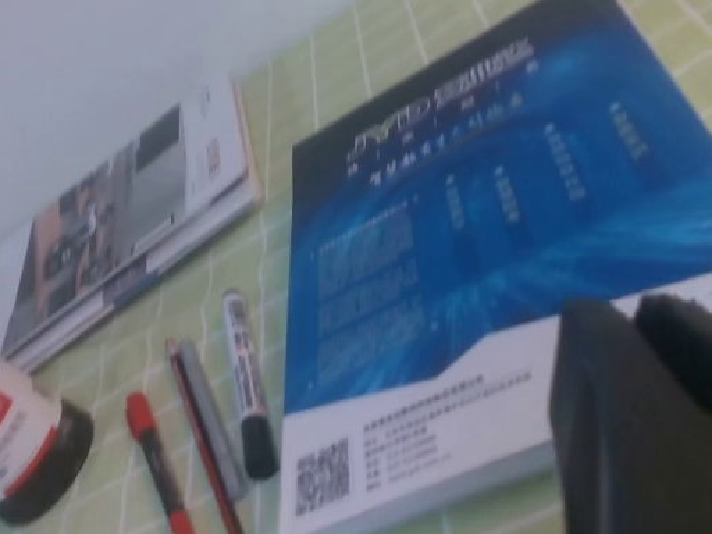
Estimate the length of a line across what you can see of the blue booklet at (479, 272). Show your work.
Real size ≈ 20.9 cm
Edges: (286, 388), (710, 134)
Size in pixels = √((710 - 286)² + (388 - 134)²) = 494 px
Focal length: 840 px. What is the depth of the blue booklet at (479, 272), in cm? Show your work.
Distance = focal length × real size / size in pixels = 840 × 20.9 / 494 = 35.5 cm
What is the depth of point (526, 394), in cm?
30.0
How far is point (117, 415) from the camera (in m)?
0.506
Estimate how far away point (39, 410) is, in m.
0.496
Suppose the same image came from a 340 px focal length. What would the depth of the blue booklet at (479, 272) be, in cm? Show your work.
Distance = focal length × real size / size in pixels = 340 × 20.9 / 494 = 14.4 cm
